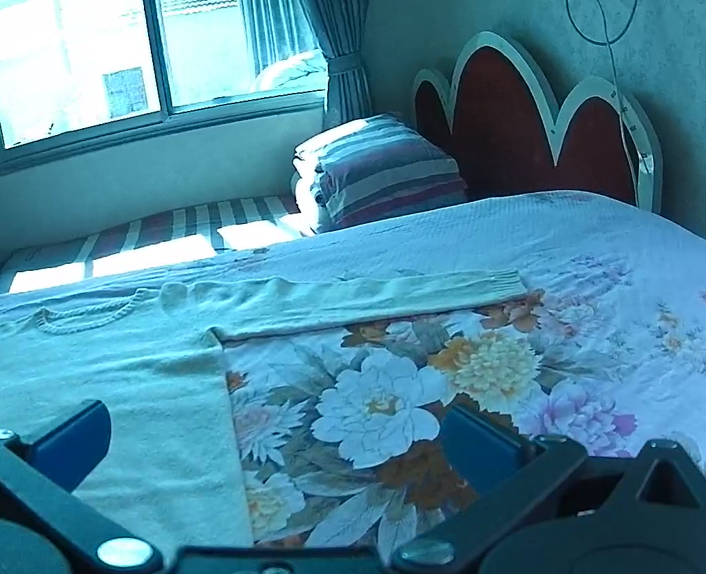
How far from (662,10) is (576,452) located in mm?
1238

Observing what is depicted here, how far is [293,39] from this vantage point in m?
2.156

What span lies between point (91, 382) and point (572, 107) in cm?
129.4

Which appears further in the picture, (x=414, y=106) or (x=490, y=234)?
(x=414, y=106)

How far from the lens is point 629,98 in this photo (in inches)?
41.00

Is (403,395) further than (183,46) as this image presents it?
No

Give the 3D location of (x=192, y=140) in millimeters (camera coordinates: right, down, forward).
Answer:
(-688, -645, 2111)

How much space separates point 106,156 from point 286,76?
89.0cm

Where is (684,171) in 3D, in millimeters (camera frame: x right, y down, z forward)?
(774, -258, 990)

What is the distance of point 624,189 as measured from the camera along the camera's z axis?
3.686 ft

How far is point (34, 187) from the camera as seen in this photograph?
194.7cm

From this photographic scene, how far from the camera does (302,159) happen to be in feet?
6.663

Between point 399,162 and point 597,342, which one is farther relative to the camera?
point 399,162

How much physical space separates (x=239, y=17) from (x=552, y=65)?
1410 mm

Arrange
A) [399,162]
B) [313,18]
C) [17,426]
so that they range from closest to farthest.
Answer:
[17,426] < [399,162] < [313,18]

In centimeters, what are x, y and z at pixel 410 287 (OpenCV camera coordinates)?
(7.2, 0.1, 64.4)

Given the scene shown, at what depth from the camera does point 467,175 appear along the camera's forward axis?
1.932 meters

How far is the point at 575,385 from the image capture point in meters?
0.437

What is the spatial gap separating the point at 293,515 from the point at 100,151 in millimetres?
2108

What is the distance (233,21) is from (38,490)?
238.8 cm

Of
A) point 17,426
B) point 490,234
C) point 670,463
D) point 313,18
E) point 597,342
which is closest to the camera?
point 670,463

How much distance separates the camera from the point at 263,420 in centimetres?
43.4

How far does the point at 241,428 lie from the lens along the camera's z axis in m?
0.426
